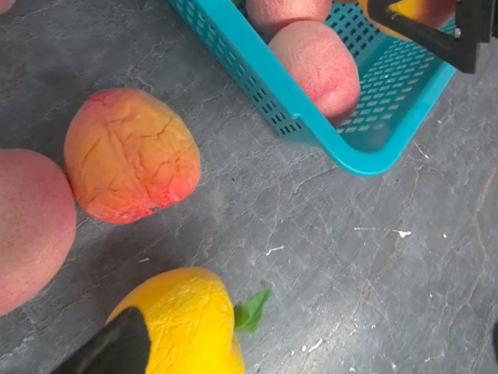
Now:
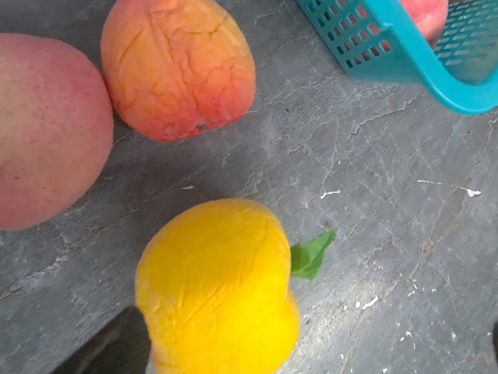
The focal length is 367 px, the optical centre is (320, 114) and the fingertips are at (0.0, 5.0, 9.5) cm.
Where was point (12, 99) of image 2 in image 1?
out of view
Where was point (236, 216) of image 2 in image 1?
[184, 285]
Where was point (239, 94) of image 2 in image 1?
[186, 180]
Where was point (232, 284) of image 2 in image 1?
[182, 345]
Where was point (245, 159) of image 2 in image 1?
[196, 228]
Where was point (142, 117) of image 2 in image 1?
[101, 208]
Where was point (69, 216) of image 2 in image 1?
[35, 298]
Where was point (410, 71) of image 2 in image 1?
[322, 146]
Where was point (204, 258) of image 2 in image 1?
[157, 324]
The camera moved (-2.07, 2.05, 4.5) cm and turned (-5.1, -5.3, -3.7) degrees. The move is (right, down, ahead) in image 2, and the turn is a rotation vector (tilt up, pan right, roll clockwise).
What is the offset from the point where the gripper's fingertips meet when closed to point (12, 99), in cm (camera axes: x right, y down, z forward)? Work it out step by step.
In image 1: out of view, so can't triangulate
Depth ≈ 12.5 cm
Right of the camera = (x − centre x) × depth / focal length = (12 − 320) × 12.5 / 367 = -10.5 cm
Down from the camera = (y − centre y) × depth / focal length = (99 − 114) × 12.5 / 367 = -0.5 cm
Offset = (right, down, depth) − fingertips = (-10.5, -0.5, 12.5) − (0.0, 5.0, 9.5) = (-10.5, -5.5, 3.0) cm
Between the fingers? no
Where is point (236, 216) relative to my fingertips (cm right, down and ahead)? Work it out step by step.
In image 1: (184, 285)
Lens distortion: small
With the camera's turn undone = (184, 285) rotated by (5.1, 5.3, 3.7) degrees = (216, 235)
Shift in x = 216 − 236 = -20 px
Pixels from centre = 216 − 320 = -104 px
Depth = (focal length × move right − pixels from centre × move ahead) / shift = (367 × (-2.07) − (-104) × 4.5) / (-20) = (-759.69 − (-468)) / (-20) = -291.69 / (-20) = 14.6 cm
Right of the camera ≈ -3.3 cm
Down from the camera ≈ 3.8 cm
Offset = (right, down, depth) − fingertips = (-3.3, 3.8, 14.6) − (0.0, 5.0, 9.5) = (-3.3, -1.2, 5.1) cm
Between the fingers? no
